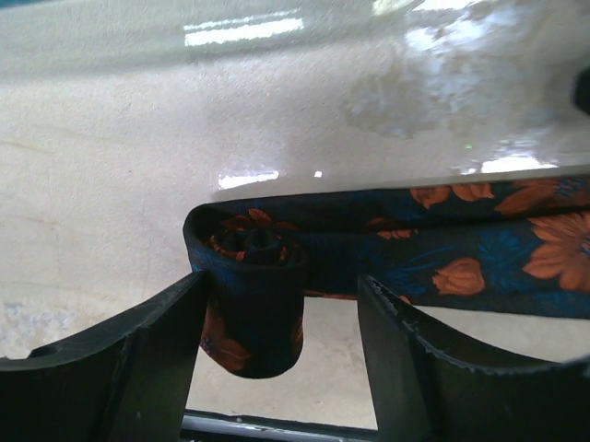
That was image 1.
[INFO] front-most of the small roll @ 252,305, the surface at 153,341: surface at 153,341
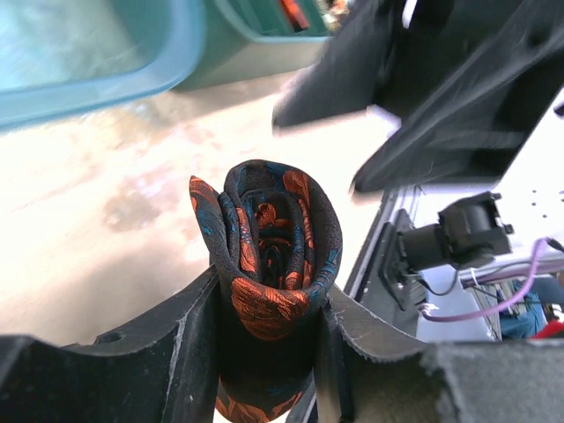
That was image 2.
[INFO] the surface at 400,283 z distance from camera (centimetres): 47.5
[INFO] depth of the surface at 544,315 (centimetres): 120.9
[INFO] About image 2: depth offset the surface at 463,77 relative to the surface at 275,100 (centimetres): -26.0
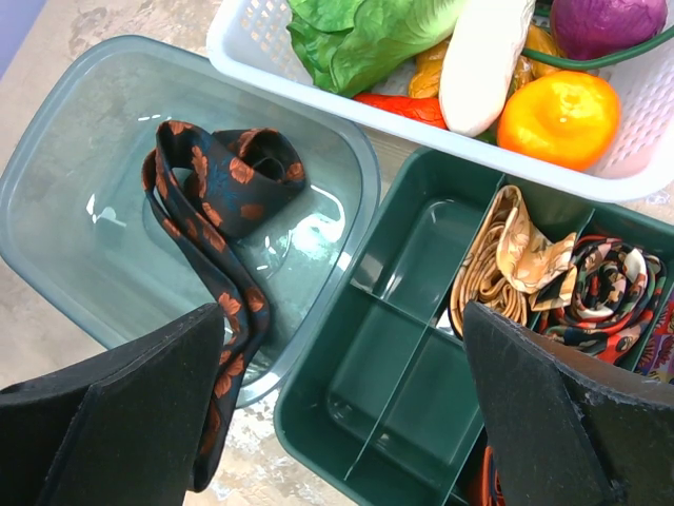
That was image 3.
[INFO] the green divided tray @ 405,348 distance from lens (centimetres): 34.4
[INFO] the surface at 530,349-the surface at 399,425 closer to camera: surface at 530,349
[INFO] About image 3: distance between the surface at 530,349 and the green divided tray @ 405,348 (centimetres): 25.3
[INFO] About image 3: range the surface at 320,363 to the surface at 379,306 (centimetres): 7.6
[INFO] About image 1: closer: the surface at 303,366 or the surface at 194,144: surface at 194,144
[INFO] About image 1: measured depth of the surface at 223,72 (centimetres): 15.2
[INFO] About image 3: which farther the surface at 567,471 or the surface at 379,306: surface at 379,306
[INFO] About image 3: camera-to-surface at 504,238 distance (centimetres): 27.2
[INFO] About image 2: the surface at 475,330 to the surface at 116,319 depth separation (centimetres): 56.7
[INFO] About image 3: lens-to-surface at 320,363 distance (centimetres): 30.9
